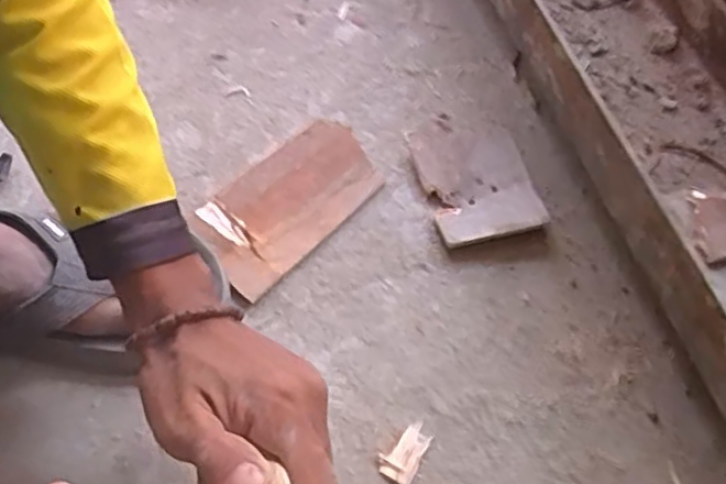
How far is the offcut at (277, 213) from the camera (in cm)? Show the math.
Opposite edges: (218, 262), (362, 146)
Real span: about 13.5 cm
Apparent span = sqrt((362 - 218)^2 + (262 - 146)^2) = 185 px
Focal length: about 740 px
Distance = focal length * real span / apparent span = 740 * 13.5 / 185 = 54.0 cm
